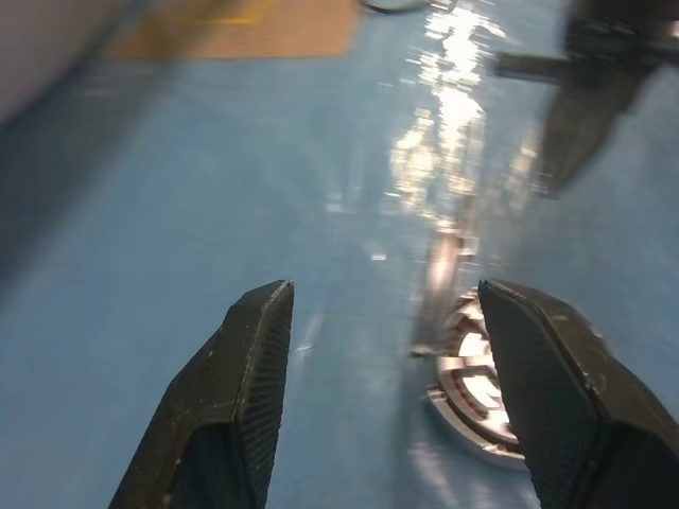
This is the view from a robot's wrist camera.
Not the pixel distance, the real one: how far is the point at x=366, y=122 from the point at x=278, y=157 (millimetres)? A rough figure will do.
100 mm
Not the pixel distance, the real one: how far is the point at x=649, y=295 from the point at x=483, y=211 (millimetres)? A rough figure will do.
127 mm
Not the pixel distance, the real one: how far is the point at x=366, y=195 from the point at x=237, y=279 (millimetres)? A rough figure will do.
133 mm
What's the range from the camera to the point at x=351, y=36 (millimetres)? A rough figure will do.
574 mm
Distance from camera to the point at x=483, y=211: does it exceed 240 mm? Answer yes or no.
yes
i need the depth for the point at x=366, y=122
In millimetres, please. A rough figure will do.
438 mm
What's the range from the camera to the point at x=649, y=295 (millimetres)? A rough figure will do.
274 mm
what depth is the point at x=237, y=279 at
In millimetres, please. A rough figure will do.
331 mm
